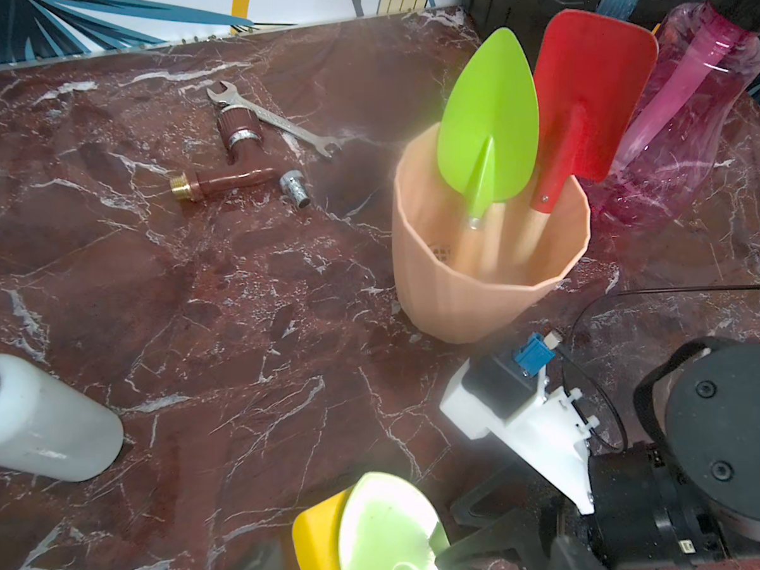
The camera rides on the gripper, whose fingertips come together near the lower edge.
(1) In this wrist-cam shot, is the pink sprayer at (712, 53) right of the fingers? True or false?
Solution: True.
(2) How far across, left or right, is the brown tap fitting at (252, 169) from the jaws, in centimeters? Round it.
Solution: left by 15
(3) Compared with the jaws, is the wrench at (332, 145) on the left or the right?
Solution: left
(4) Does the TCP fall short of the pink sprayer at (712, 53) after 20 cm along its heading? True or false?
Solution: True.
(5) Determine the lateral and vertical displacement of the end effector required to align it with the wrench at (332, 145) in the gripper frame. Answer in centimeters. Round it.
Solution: left by 8, then up by 4
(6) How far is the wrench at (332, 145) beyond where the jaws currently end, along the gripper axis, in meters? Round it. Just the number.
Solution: 0.41
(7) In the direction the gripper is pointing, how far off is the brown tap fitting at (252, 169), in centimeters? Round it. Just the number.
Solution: 34
